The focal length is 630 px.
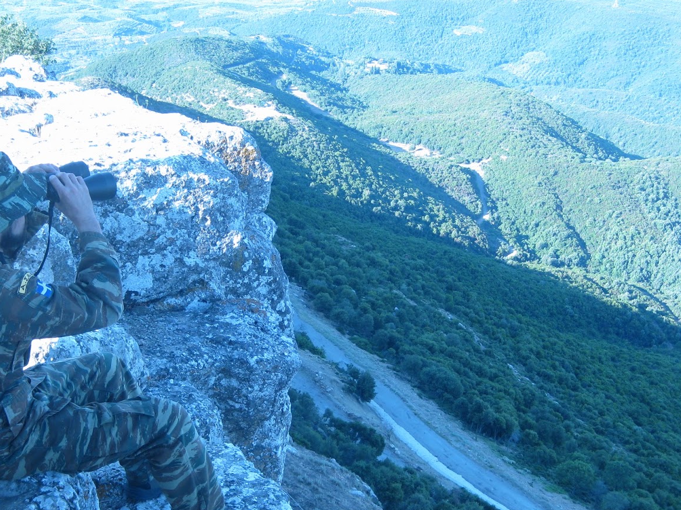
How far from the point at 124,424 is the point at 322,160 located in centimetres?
6399

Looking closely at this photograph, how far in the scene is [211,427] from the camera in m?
6.17

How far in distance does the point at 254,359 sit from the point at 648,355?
43338 millimetres

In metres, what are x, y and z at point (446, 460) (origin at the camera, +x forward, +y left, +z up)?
(19.88, -3.38, -6.54)

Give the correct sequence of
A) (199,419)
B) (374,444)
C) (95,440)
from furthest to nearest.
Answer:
(374,444)
(199,419)
(95,440)

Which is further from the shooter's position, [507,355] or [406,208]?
[406,208]

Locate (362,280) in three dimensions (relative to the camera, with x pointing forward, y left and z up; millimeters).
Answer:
(31340, -1073, -1262)

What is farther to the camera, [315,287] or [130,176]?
[315,287]

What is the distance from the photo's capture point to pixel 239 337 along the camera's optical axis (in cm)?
773

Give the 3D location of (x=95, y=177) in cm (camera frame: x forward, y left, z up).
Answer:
(399, 156, 49)

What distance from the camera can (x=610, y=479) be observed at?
22192 mm

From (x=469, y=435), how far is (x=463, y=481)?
11.1 ft

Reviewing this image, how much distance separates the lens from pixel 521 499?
18.9 meters

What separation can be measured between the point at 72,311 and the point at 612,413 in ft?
105

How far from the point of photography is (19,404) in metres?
3.33

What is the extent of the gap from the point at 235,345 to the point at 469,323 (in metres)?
28.3

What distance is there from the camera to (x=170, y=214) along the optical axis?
8.08 m

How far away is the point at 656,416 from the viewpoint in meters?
32.5

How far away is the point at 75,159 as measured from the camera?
7999 millimetres

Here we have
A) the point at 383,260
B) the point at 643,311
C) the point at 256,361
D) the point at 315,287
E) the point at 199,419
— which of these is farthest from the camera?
the point at 643,311

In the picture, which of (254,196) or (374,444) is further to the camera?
(374,444)

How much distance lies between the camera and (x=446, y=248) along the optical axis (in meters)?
51.2

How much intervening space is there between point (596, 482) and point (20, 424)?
21.6 metres
